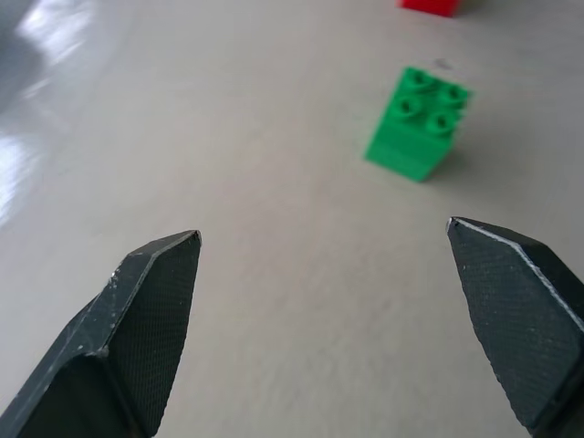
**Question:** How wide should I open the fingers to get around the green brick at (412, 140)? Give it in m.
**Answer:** 0.030 m

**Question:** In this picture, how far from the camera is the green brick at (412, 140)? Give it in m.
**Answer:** 0.154 m

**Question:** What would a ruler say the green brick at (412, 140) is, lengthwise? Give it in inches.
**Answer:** 1.7 in

